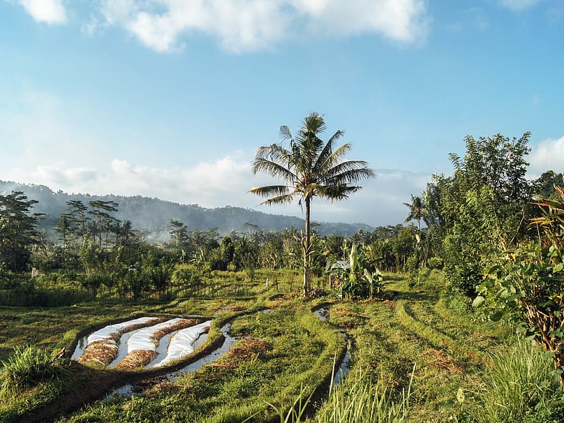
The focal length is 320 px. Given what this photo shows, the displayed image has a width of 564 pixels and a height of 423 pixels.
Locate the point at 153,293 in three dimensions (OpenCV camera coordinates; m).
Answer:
(-7.42, 4.77, 18.61)

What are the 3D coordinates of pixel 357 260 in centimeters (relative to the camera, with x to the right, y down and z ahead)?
(379, 246, 1578)

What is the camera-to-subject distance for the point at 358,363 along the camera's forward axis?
7.34m

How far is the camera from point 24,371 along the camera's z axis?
5.87 metres

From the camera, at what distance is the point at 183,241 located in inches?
2523

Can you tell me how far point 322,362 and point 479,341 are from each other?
4.30 m

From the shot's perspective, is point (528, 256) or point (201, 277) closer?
point (528, 256)

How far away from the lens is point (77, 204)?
49.5 m

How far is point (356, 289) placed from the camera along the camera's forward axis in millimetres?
15746

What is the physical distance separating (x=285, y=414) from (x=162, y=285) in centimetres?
1466

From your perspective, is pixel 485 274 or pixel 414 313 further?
pixel 414 313

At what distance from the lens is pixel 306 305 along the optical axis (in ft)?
48.6

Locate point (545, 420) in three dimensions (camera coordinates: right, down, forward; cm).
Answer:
(283, 224, 334)

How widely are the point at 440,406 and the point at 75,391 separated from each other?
21.1ft

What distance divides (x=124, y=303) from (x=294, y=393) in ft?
43.0

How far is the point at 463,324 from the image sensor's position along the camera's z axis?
10087mm

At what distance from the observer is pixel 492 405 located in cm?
387

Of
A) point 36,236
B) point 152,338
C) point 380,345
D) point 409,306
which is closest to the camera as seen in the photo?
point 380,345

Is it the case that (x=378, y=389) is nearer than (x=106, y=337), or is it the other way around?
(x=378, y=389)

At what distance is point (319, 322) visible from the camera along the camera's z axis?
11346 mm

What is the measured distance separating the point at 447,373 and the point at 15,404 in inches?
310

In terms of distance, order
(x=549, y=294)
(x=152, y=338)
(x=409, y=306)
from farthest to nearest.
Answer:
(x=409, y=306) > (x=152, y=338) > (x=549, y=294)

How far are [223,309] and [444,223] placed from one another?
1118cm
